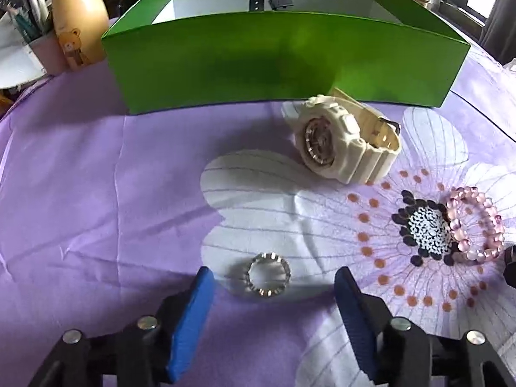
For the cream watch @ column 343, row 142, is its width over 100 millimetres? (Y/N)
N

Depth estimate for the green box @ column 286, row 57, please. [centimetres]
16.3 centimetres

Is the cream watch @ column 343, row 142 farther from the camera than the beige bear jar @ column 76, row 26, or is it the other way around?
the beige bear jar

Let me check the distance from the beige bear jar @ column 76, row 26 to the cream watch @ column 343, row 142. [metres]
0.317 metres

